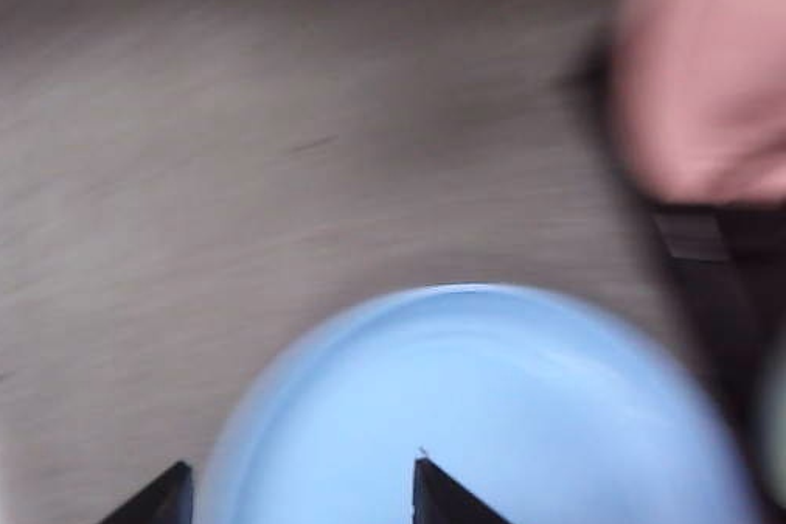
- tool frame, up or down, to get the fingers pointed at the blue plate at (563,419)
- down
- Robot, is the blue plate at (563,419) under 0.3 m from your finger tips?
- yes
